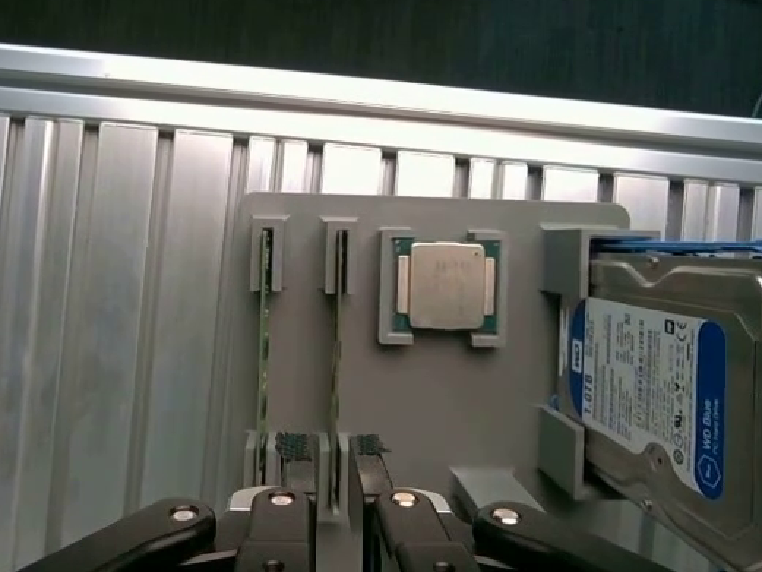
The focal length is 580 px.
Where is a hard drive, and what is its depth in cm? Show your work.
Pixel: (666, 378)
Endpoints: (665, 256), (665, 522)
Span in the image = 522 - 256 = 266 px
True span ≈ 9.9 cm
Depth = focal length * true span / span in the image = 580 * 9.9 / 266 = 21.6 cm
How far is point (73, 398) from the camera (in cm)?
30.3
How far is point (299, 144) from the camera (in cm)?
31.0
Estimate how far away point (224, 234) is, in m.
0.308
